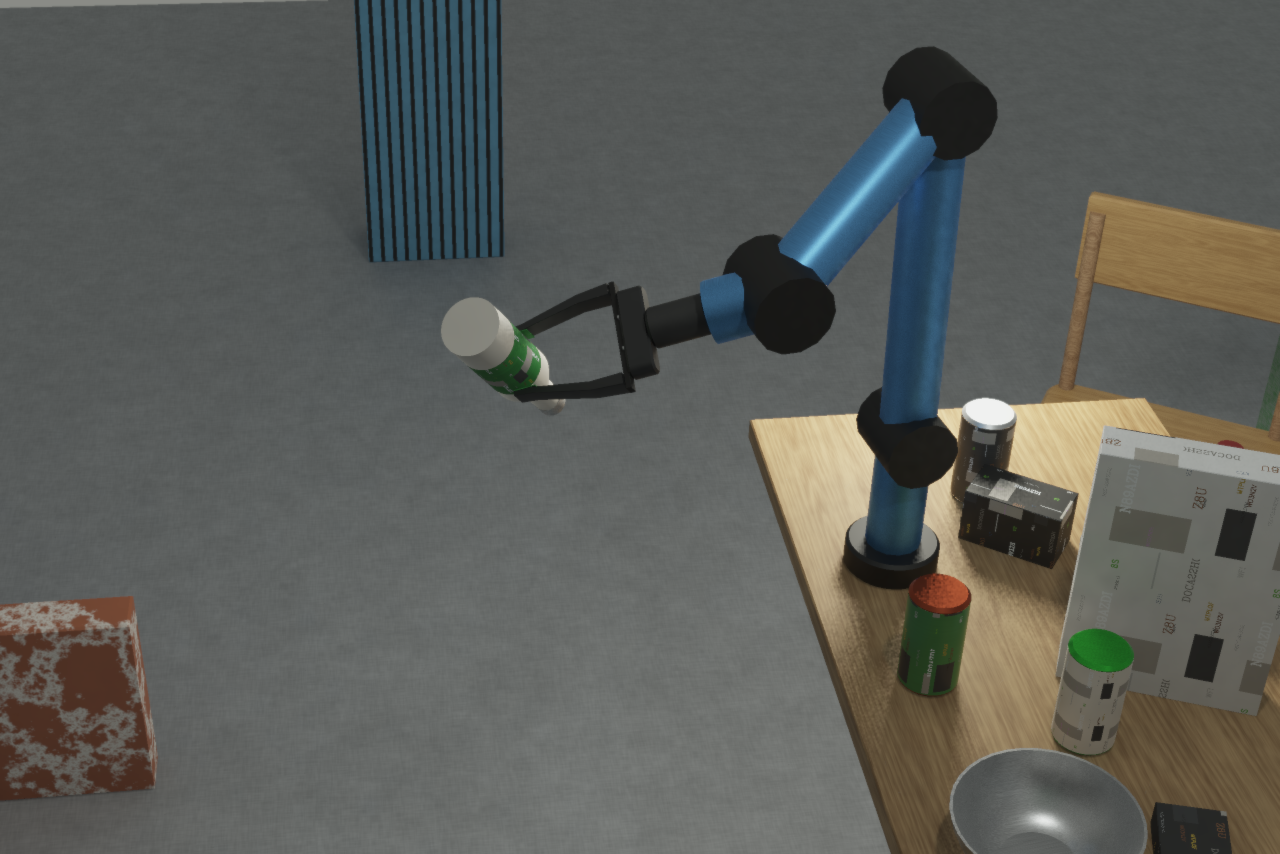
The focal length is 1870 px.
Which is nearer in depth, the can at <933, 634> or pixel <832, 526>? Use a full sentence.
Of the two, the can at <933, 634> and pixel <832, 526>, the one nearest the camera is the can at <933, 634>.

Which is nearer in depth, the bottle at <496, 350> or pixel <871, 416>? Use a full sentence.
Of the two, the bottle at <496, 350> and pixel <871, 416>, the one nearest the camera is the bottle at <496, 350>.

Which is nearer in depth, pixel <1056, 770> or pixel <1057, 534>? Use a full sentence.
Of the two, pixel <1056, 770> and pixel <1057, 534>, the one nearest the camera is pixel <1056, 770>.

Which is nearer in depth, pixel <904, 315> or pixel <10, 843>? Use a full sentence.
Of the two, pixel <904, 315> and pixel <10, 843>, the one nearest the camera is pixel <904, 315>.

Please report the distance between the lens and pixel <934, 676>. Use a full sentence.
The distance from the camera to pixel <934, 676> comes out to 198 cm.

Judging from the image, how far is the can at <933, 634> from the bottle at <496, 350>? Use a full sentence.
The Euclidean distance from the can at <933, 634> to the bottle at <496, 350> measures 56 cm.

